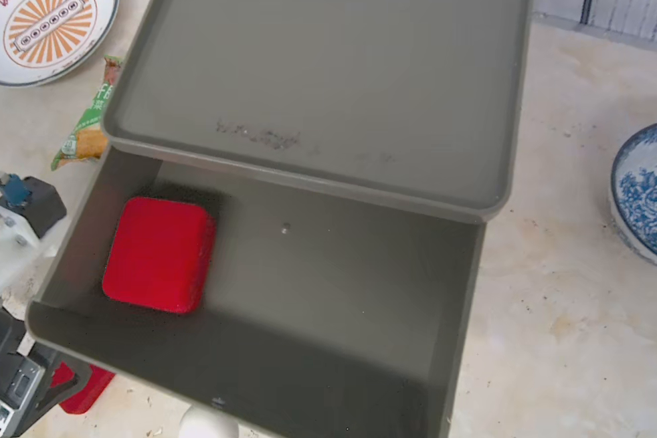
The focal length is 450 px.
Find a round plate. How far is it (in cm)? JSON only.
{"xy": [42, 15], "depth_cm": 55.9}
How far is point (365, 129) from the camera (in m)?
0.214
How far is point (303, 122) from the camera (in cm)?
22.1
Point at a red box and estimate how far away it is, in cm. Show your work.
Pixel: (158, 263)
Edge pixels: (113, 242), (208, 264)
Size in the image = √((208 - 113)² + (264 - 242)²) = 98 px
Actual size ≈ 5.4 cm
Distance = focal length × actual size / size in the image = 450 × 5.4 / 98 = 24.8 cm
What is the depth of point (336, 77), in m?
0.226
